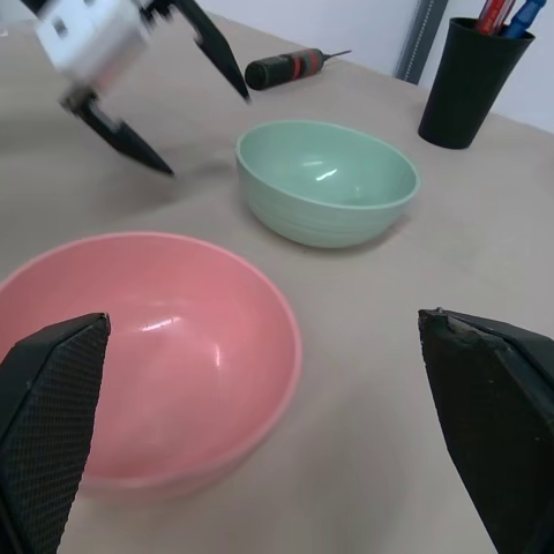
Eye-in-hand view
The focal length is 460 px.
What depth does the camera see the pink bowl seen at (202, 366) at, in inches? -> 9.6 in
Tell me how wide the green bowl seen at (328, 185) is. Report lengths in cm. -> 12.4 cm
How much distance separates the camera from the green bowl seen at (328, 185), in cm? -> 38.8 cm
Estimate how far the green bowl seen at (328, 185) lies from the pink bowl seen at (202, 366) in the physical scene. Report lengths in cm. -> 21.6 cm
